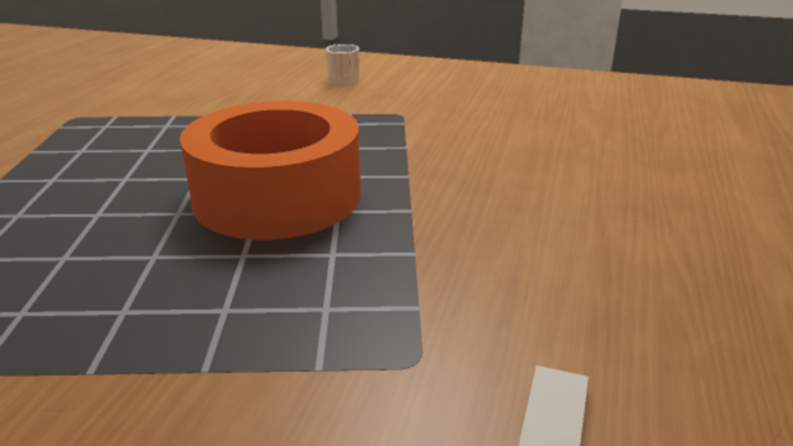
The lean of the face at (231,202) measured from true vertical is 0 deg.
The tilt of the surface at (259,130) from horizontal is 90 deg.
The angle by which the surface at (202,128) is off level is 0 deg.
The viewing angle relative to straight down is 60 deg.
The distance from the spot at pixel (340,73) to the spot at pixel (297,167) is 29 cm.
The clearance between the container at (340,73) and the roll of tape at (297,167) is 18 cm.
